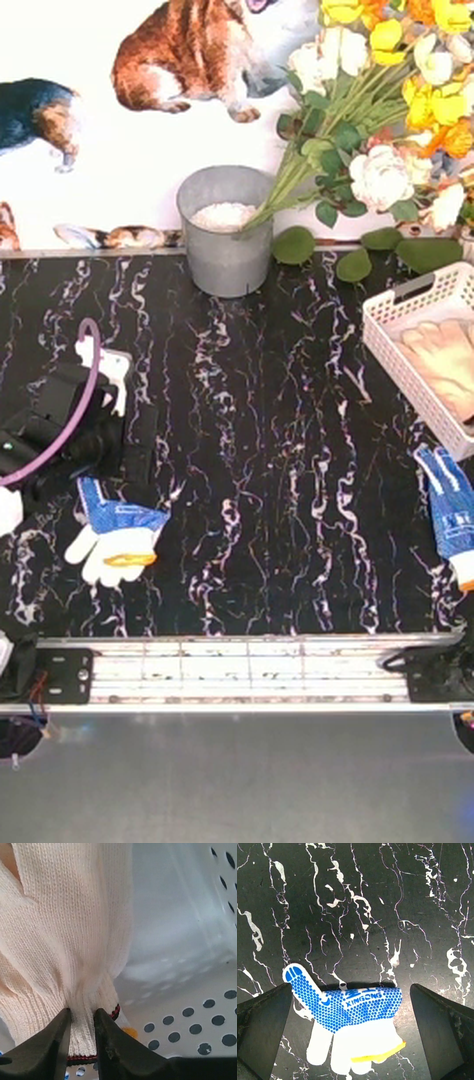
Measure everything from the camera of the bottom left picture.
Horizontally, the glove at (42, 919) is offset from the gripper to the left.
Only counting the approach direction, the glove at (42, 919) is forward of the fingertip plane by 19 millimetres.
